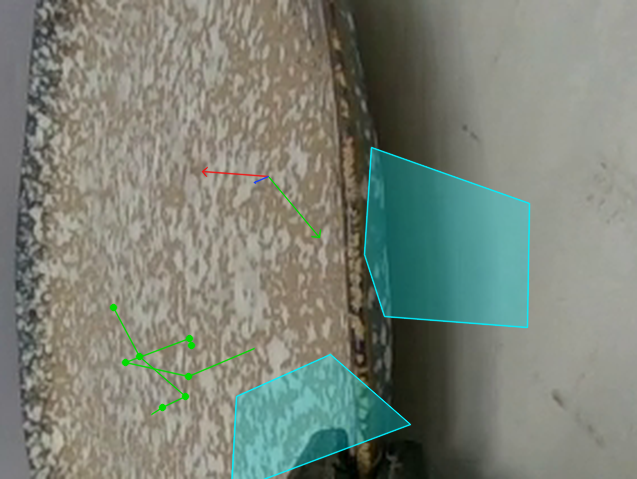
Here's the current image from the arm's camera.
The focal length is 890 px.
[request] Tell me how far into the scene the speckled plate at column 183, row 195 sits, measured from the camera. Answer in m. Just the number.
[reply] 0.224
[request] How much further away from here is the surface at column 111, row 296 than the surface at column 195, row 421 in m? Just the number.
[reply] 0.060
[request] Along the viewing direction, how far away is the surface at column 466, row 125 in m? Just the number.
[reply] 0.150
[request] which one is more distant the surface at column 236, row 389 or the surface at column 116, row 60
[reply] surface at column 116, row 60
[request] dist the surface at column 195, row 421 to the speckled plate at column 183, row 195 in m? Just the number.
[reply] 0.055
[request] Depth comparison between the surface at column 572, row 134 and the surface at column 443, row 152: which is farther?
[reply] surface at column 443, row 152
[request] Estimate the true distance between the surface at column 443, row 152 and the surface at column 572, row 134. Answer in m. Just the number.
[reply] 0.031
